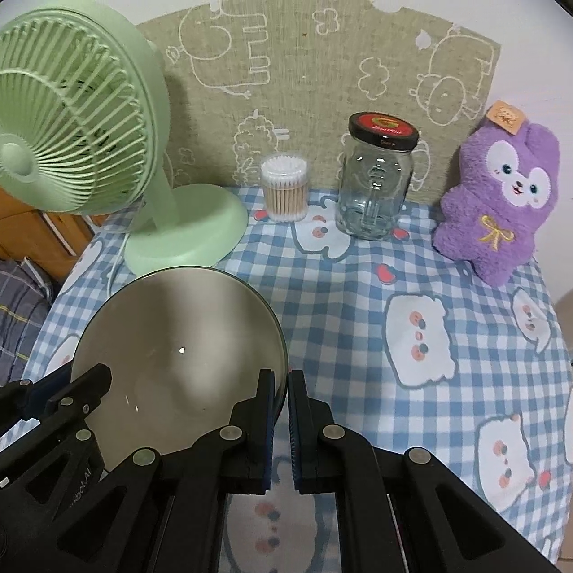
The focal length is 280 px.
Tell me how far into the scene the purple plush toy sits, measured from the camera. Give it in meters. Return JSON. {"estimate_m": 0.208}
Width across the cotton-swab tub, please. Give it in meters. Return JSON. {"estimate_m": 0.054}
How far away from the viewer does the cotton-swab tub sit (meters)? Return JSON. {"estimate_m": 0.294}
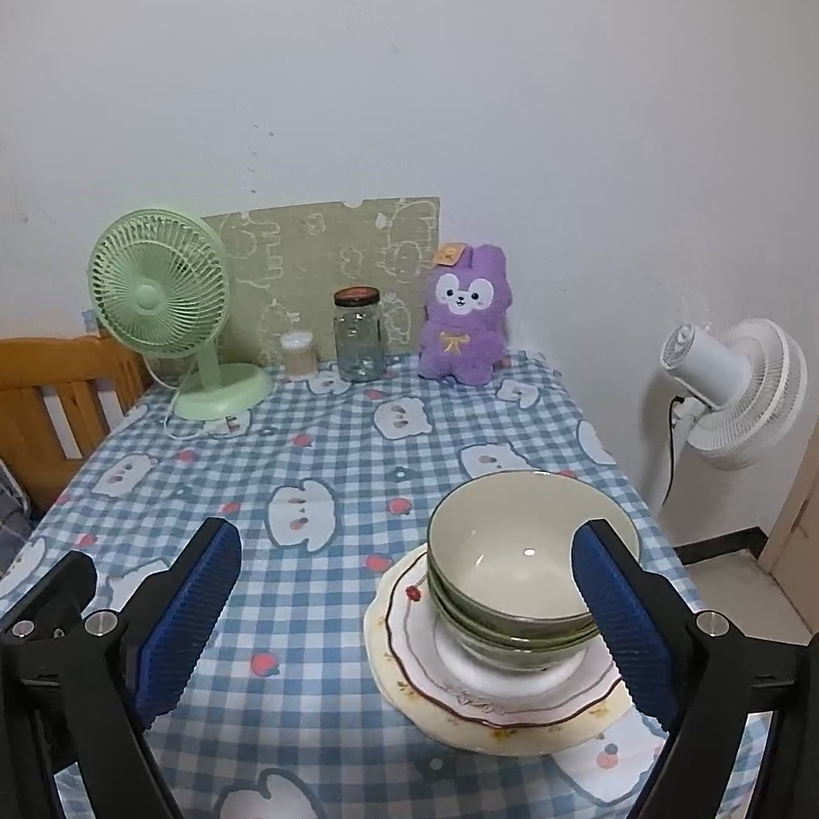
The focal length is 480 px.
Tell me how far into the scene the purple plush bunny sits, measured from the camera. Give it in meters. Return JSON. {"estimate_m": 0.705}
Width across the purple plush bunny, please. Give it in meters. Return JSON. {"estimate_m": 0.126}
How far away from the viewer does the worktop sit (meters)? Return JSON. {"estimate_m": 0.580}
